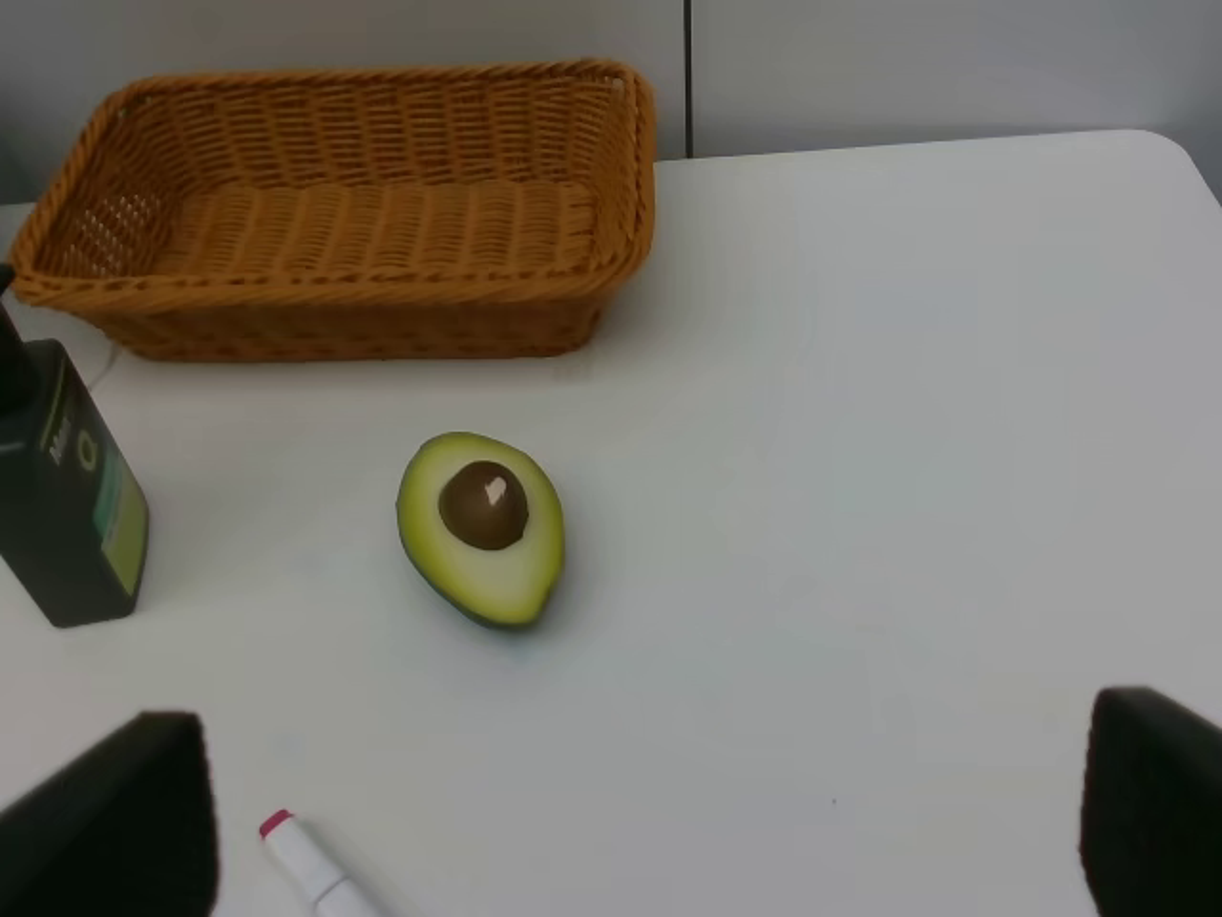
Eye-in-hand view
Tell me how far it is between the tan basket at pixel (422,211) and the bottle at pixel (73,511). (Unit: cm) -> 30.0 cm
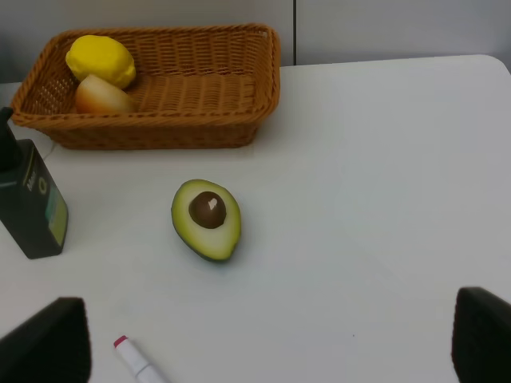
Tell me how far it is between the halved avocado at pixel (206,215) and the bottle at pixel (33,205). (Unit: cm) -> 14.9 cm
